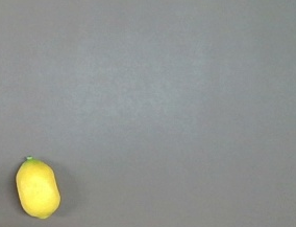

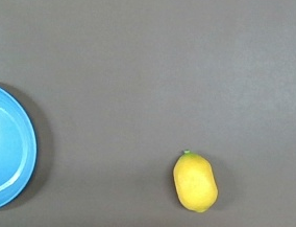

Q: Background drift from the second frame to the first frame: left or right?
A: left
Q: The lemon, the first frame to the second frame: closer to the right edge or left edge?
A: right edge
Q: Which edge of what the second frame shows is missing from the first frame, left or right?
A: left
